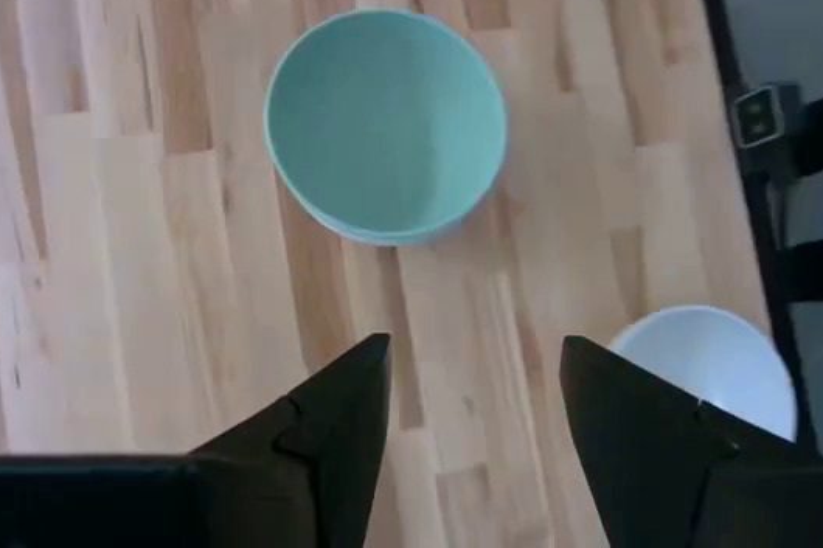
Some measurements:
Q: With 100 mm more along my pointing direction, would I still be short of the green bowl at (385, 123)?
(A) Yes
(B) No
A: (A)
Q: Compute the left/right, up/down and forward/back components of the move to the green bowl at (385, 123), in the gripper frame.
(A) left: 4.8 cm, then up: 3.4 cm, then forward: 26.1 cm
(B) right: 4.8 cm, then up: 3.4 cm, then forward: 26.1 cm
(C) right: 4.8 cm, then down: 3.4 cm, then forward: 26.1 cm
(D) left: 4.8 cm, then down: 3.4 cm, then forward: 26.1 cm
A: (A)
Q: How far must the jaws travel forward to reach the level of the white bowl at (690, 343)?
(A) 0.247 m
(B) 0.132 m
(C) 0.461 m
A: (A)
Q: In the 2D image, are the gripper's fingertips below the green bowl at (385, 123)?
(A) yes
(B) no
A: (A)
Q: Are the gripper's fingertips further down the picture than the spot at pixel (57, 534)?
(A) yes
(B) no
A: (B)
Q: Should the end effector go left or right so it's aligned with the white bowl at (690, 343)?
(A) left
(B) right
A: (B)
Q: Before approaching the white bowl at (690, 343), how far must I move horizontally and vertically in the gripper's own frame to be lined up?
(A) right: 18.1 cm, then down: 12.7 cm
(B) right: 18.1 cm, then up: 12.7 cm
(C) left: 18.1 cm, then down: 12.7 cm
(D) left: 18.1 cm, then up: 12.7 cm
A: (A)
